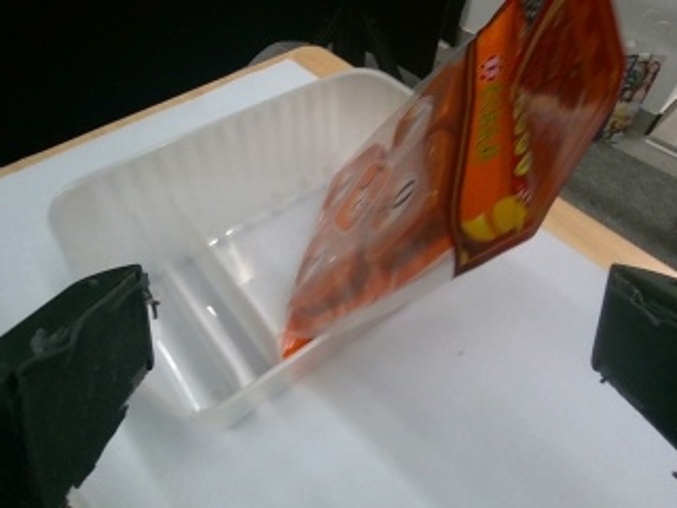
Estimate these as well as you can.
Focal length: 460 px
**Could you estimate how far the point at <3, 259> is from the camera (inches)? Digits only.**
13.1

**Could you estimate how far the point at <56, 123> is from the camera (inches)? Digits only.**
45.4

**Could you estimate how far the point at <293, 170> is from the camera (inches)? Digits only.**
13.9

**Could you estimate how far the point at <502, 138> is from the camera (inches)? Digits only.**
7.1

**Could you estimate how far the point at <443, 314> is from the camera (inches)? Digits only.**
12.2

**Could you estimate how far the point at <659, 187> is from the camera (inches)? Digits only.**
52.1

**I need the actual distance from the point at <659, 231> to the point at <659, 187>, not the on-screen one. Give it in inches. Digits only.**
7.2

